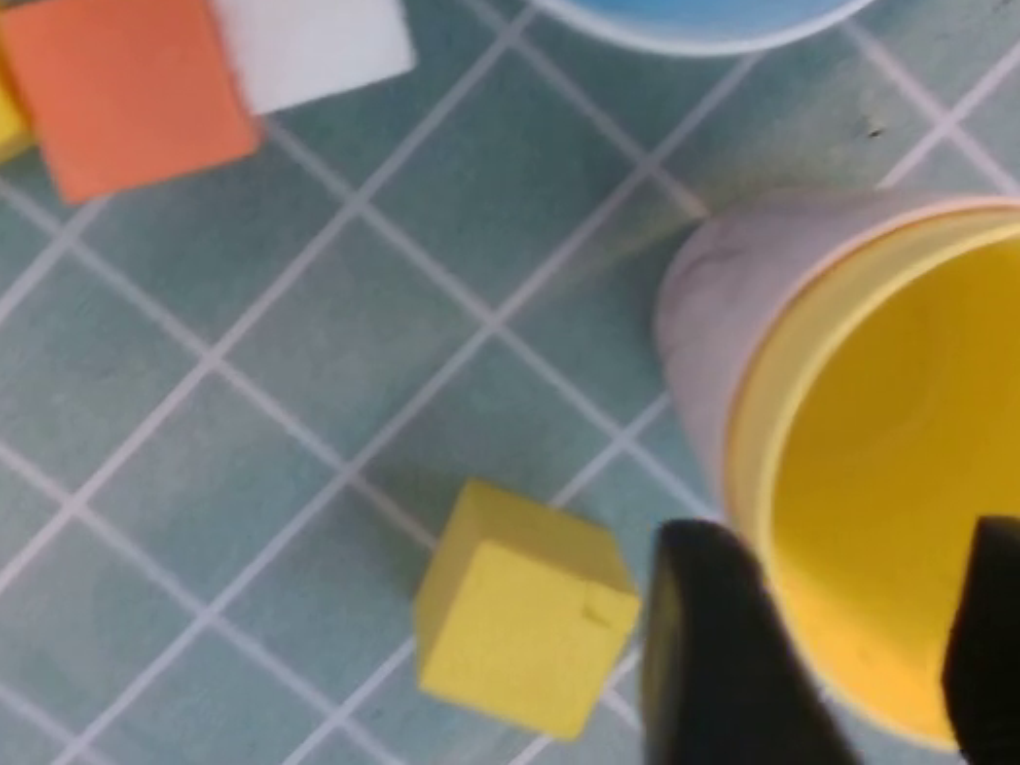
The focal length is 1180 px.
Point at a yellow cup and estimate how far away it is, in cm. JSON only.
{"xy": [871, 442], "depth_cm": 24.7}
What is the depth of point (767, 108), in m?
0.251
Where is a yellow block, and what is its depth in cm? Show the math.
Location: (524, 604)
Edge pixels: (487, 713), (562, 514)
Size in pixels = √((562 - 487)² + (713 - 514)²) = 213 px
Real size ≈ 4.6 cm
Depth = focal length × real size / size in pixels = 1180 × 4.6 / 213 = 25.5 cm
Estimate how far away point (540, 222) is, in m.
0.256
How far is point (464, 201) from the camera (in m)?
0.255
